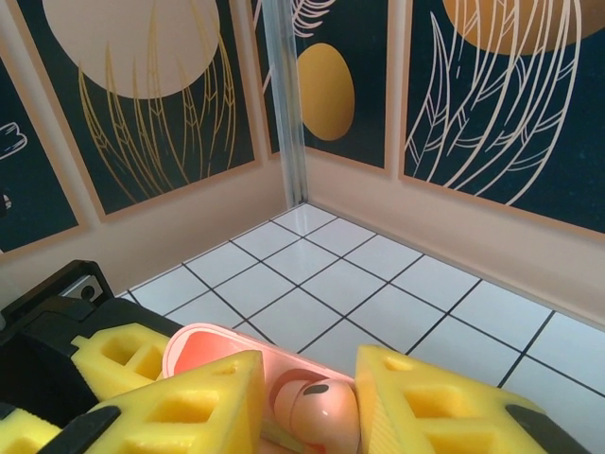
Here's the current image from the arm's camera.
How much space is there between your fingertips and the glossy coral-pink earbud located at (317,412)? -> Looks like 1.1 centimeters.
